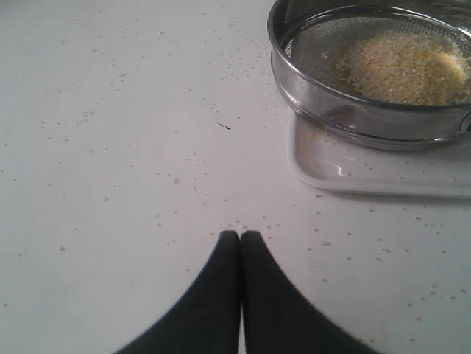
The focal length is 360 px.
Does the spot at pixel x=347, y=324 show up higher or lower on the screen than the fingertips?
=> Lower
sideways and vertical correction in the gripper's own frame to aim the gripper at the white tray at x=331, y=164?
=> 7.4cm to the right / 2.9cm down
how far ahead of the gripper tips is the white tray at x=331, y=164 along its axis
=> 16.2cm
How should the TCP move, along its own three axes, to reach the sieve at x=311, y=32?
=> 7.7cm to the right / 6.3cm up / 29.3cm forward
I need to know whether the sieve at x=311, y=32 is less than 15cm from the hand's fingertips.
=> No
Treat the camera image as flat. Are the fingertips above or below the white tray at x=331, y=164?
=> Below
